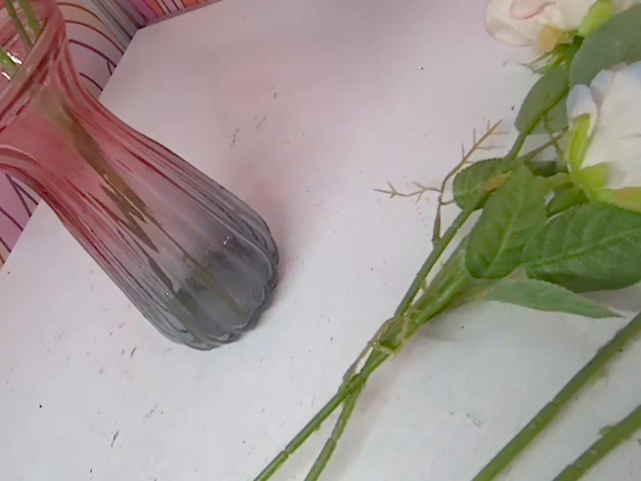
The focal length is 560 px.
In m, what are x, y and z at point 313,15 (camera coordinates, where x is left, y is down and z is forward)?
(0.012, -0.202, 0.545)

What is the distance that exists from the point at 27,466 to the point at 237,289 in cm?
24.1

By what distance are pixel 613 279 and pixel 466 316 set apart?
67mm

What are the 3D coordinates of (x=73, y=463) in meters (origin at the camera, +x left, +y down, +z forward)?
(0.187, 0.158, 0.395)

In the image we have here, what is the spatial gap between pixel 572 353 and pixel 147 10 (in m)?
0.72

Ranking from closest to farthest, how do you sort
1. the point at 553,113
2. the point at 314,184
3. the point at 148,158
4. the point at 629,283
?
1. the point at 629,283
2. the point at 148,158
3. the point at 553,113
4. the point at 314,184

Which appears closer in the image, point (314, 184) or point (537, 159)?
point (537, 159)

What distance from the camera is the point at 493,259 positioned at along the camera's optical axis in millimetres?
283

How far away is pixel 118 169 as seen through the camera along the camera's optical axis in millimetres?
291

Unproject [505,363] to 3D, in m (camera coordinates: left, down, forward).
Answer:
(-0.085, 0.056, 0.293)

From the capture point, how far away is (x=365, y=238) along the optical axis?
371mm

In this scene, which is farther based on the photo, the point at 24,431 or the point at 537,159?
the point at 24,431

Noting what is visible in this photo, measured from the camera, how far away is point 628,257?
0.28m

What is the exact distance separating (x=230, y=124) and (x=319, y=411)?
28.9 cm

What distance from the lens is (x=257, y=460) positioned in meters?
0.33

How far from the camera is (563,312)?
0.27 meters

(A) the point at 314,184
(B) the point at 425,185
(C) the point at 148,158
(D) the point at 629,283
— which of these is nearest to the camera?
(D) the point at 629,283

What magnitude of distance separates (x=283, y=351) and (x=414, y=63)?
0.23m

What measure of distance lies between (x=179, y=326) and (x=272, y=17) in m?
0.36

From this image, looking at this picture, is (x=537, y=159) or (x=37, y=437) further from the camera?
(x=37, y=437)

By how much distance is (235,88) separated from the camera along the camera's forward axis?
1.800 ft

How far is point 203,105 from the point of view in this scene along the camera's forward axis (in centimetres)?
56.5

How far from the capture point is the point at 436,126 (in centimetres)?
39.2
